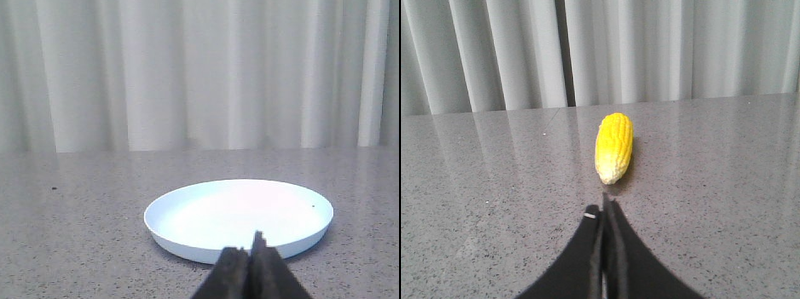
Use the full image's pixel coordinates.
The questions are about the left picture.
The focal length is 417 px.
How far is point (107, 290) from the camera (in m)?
0.315
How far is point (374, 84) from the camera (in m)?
0.728
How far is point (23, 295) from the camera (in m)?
0.313
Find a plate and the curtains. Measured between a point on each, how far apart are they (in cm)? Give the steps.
Plate: pixel (239, 217), depth ≈ 44.6 cm
Curtains: pixel (234, 74), depth ≈ 71.0 cm
Difference in the image plane ≈ 22.2 cm
Depth difference = 71.0 - 44.6 = 26.4 cm
Distance = √(difference in the image plane² + depth difference²) = √(22.2² + 26.4²) = 34.5 cm
